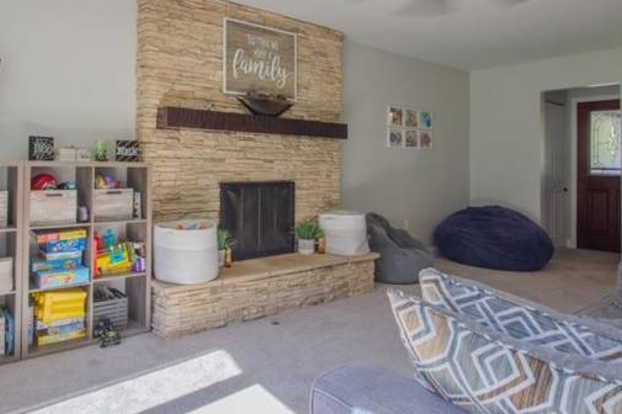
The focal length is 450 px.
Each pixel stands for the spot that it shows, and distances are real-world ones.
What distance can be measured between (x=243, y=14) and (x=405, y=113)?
2665 mm

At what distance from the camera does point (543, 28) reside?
4600mm

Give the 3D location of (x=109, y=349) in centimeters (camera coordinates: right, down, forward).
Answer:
(-124, 87, 273)

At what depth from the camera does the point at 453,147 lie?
6441 millimetres

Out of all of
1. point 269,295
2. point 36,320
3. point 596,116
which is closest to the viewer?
point 36,320

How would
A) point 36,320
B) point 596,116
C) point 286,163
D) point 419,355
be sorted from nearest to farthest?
point 419,355
point 36,320
point 286,163
point 596,116

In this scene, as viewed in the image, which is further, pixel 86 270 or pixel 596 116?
pixel 596 116

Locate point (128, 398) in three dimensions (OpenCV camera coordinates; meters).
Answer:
(-0.89, 0.92, 2.20)

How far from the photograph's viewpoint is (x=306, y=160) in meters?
4.33

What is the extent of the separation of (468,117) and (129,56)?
500 cm

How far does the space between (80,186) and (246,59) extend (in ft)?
5.79

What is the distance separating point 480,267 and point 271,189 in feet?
8.96

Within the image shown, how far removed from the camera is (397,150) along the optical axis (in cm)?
558

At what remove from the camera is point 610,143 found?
6.80m

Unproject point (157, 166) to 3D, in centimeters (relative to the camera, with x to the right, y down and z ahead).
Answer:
(-115, -30, 324)

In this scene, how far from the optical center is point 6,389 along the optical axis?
2.19 m

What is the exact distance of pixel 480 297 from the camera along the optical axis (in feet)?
4.12

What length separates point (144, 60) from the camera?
3.15m

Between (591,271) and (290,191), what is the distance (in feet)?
11.6

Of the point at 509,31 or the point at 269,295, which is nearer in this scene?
the point at 269,295

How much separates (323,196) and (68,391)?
112 inches

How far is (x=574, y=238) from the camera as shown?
22.9ft

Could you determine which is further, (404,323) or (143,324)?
(143,324)
